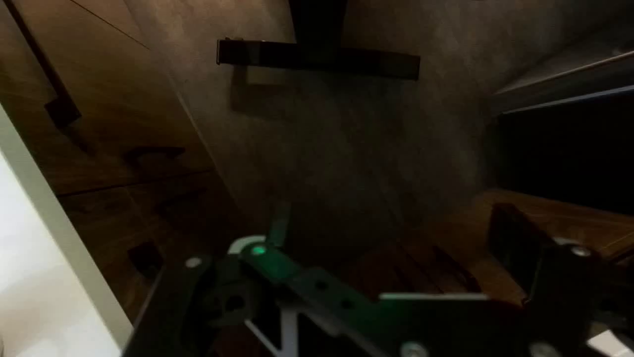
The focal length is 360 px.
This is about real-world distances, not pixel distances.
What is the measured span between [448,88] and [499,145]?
0.26 metres

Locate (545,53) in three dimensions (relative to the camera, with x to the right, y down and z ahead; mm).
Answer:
(746, -418, 1200)

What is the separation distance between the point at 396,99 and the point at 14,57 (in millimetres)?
990

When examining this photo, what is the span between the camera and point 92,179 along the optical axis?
51.1 centimetres

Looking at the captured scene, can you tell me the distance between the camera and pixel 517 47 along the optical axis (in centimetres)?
119.9

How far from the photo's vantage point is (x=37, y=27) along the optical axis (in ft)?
1.87

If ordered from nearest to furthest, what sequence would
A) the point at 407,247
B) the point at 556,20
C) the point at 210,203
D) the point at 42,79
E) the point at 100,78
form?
the point at 42,79 < the point at 100,78 < the point at 210,203 < the point at 407,247 < the point at 556,20

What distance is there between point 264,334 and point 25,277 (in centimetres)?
42.6

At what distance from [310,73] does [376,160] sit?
36.6cm

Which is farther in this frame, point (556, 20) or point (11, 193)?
point (556, 20)

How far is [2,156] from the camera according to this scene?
0.39 meters

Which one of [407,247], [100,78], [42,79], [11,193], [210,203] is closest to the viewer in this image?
[11,193]

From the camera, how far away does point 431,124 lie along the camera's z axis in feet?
4.00

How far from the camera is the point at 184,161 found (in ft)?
3.02

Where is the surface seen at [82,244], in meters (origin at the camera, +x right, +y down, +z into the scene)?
(-0.273, 0.075, 0.420)

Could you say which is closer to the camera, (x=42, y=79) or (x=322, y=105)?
(x=42, y=79)

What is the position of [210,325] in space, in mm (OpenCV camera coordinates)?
(-34, 45, 112)

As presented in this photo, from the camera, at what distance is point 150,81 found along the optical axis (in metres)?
0.99

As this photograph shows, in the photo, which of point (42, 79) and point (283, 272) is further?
point (42, 79)

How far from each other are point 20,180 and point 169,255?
257 mm

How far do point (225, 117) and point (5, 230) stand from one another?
0.86 metres

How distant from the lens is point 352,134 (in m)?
1.22

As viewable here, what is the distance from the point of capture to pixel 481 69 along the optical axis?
1.20 m
